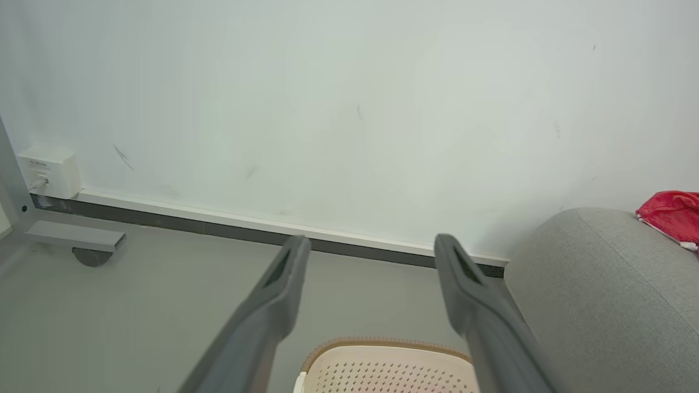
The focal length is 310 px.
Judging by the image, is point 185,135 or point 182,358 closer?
point 182,358

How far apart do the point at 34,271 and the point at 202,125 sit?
413 mm

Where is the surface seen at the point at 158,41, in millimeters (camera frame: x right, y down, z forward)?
(-320, -260, 521)

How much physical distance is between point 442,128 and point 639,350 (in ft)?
1.510

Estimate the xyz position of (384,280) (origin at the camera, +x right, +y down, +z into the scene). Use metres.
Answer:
(0.083, 0.203, 0.738)

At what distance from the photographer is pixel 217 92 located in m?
0.569

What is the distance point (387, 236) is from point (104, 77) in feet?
2.154

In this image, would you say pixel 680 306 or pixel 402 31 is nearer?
pixel 680 306

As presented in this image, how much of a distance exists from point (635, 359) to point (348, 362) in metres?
0.388

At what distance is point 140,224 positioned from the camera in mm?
720

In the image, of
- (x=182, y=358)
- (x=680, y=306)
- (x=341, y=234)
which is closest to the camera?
(x=680, y=306)

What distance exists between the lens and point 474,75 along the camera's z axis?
560 mm

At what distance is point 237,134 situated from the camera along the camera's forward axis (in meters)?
0.616

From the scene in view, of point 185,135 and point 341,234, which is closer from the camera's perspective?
point 185,135

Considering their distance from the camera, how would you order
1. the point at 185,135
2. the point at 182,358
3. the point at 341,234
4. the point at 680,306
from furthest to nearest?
the point at 341,234 > the point at 185,135 > the point at 182,358 > the point at 680,306

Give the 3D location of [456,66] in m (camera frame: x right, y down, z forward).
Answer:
(0.193, -0.235, 0.549)

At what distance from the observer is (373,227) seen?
2.490ft

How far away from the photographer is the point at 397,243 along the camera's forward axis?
781 millimetres

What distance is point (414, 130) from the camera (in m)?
0.617

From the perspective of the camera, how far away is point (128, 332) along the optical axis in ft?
1.713

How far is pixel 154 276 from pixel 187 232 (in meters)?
0.135

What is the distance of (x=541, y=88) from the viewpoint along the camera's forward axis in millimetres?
573

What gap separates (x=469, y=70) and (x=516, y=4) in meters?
0.121
